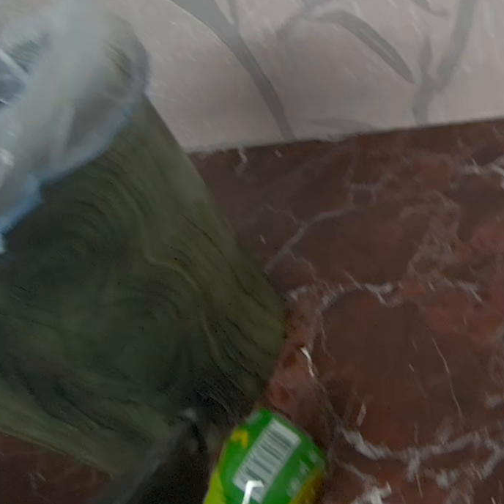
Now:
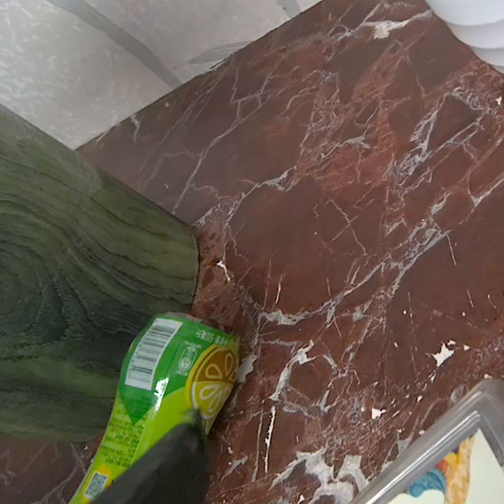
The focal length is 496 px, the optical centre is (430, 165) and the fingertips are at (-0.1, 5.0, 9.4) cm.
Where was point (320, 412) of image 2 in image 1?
out of view
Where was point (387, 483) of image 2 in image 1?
out of view
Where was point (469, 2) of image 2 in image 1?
out of view
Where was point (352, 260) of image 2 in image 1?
[445, 416]
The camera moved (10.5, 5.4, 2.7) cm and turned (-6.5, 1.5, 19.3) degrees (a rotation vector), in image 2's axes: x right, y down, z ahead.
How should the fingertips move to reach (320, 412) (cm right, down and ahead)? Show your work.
Match in image 1: out of view, so can't triangulate
Depth by eye ≈ 30.1 cm
Right of the camera ≈ -6.7 cm
Down from the camera ≈ 14.0 cm
From the fingertips = (right, down, depth) - fingertips = (-6.7, 14.0, 30.1) - (-0.1, 5.0, 9.4) = (-6.6, 9.0, 20.7) cm
Between the fingers? no
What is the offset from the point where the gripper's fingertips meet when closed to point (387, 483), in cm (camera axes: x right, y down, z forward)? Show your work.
Match in image 1: out of view, so can't triangulate
Depth by eye ≈ 20.2 cm
Right of the camera ≈ -1.7 cm
Down from the camera ≈ 12.1 cm
From the fingertips = (right, down, depth) - fingertips = (-1.7, 12.1, 20.2) - (-0.1, 5.0, 9.4) = (-1.6, 7.1, 10.8) cm
Between the fingers? no
